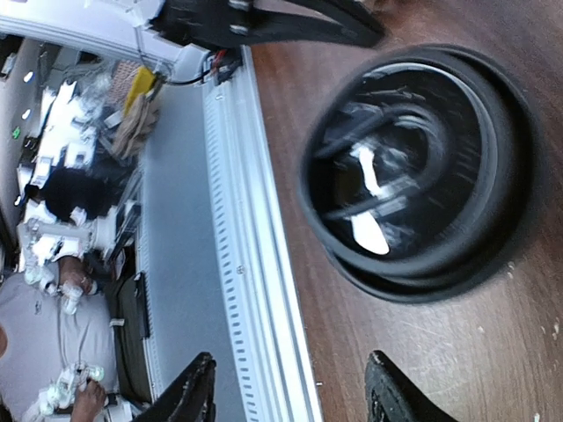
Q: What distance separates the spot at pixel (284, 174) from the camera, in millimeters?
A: 309 mm
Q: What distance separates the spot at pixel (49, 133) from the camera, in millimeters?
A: 2783 mm
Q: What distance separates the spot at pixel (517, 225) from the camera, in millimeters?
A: 63 mm
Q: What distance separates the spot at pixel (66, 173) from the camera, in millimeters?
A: 2353 mm
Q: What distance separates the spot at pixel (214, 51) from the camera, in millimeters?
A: 508 mm
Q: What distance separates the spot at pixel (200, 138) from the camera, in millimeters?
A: 484 mm
